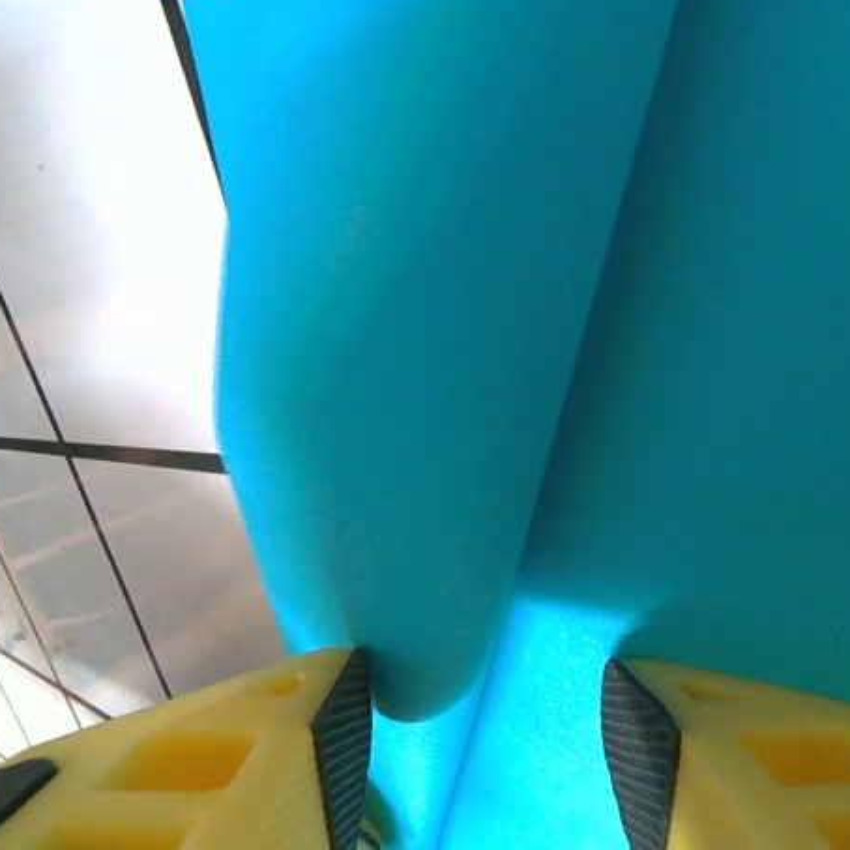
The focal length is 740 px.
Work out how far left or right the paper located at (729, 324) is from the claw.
right 1.9 centimeters

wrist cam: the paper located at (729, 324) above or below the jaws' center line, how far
up 5.0 centimeters

